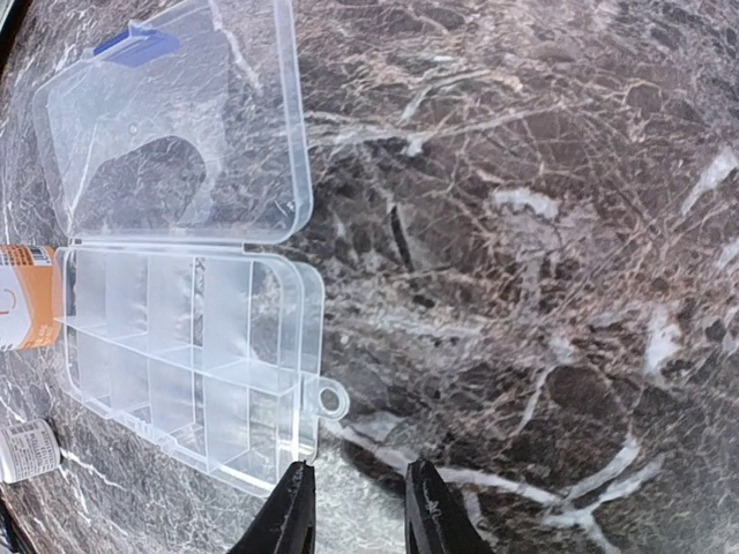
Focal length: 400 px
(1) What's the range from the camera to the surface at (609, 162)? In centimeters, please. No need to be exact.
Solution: Around 8 cm.
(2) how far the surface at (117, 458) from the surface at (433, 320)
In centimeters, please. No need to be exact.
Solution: About 17 cm, straight-line.
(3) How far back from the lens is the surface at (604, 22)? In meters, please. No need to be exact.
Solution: About 0.07 m.
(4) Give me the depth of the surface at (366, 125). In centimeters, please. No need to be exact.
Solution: 10 cm, roughly.
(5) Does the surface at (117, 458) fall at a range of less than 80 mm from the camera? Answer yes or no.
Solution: no
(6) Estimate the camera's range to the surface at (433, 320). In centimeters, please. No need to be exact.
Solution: That's 9 cm.
